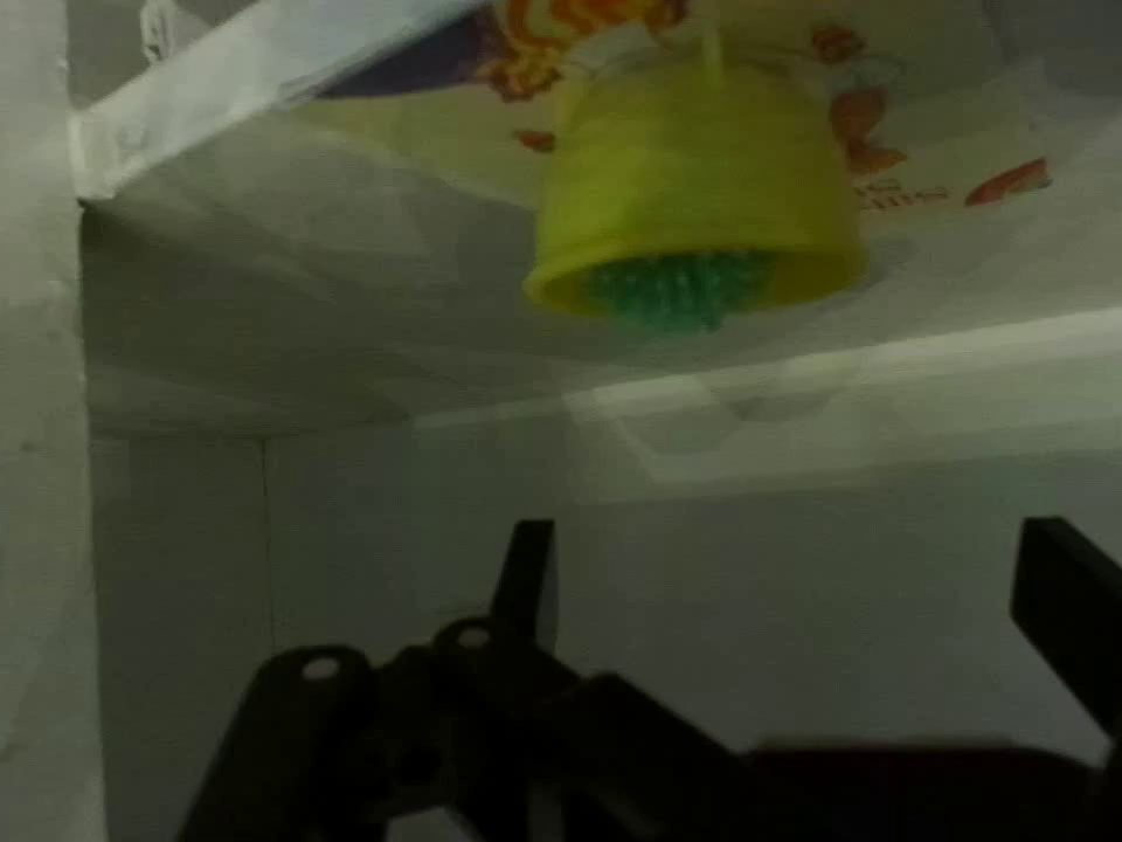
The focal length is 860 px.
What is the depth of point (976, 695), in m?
0.46
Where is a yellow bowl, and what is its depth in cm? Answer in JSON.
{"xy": [703, 174], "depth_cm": 12.7}
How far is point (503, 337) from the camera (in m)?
0.38
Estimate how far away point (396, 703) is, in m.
0.11
